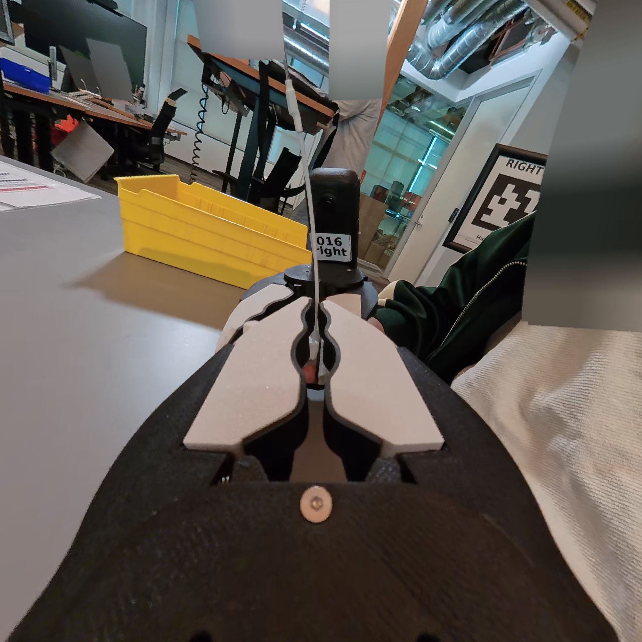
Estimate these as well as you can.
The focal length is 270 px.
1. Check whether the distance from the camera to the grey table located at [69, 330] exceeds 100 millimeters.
yes
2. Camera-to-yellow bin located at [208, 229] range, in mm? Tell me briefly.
Close to 393 millimeters.
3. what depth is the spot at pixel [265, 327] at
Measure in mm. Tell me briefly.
Around 104 millimeters.
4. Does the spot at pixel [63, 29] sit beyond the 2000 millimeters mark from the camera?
yes
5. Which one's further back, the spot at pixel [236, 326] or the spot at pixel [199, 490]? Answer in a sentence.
The more distant is the spot at pixel [236, 326].
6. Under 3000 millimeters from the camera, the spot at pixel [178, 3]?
no
